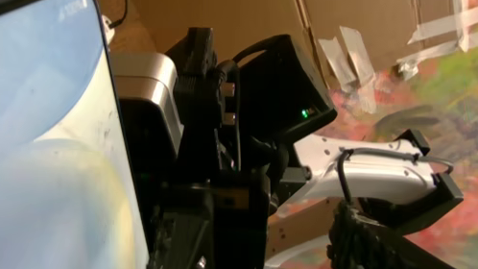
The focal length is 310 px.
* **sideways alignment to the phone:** Left by 29 mm
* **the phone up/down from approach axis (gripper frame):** Up by 37 mm
